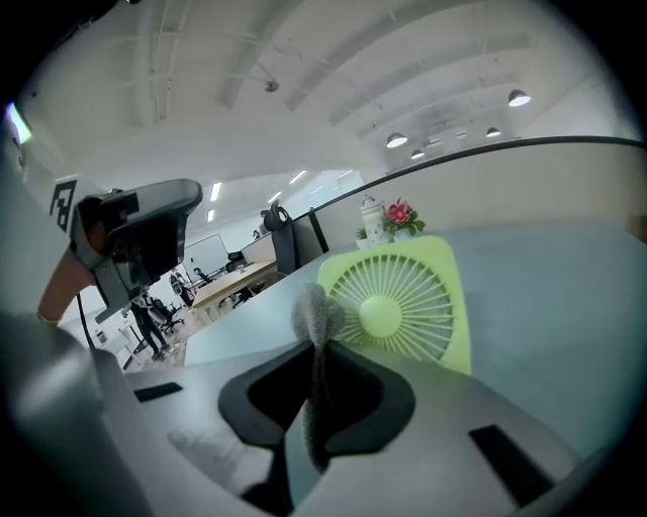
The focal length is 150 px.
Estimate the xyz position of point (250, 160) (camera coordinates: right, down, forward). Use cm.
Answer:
(-122.4, -167.7, 207.4)

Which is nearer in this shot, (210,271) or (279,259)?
(279,259)

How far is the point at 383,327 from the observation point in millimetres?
122

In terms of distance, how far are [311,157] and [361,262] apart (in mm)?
3639

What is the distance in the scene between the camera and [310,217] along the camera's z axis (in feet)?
2.905

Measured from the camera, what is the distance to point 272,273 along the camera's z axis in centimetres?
121.9

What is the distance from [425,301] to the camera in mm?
103

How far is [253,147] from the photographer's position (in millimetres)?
2080

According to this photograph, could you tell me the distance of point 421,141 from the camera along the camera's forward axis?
3859mm

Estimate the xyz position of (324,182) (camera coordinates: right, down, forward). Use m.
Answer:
(-0.027, -2.826, 5.014)

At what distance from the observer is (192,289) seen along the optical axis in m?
3.336

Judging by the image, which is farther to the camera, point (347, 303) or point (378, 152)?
point (378, 152)

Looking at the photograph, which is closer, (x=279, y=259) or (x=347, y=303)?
(x=347, y=303)

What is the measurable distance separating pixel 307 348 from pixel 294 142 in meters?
3.610

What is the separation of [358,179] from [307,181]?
1.852 metres

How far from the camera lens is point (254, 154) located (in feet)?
6.922

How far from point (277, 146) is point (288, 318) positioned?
317.6 centimetres

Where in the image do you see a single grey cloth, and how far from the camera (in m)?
(318,322), 0.099 m
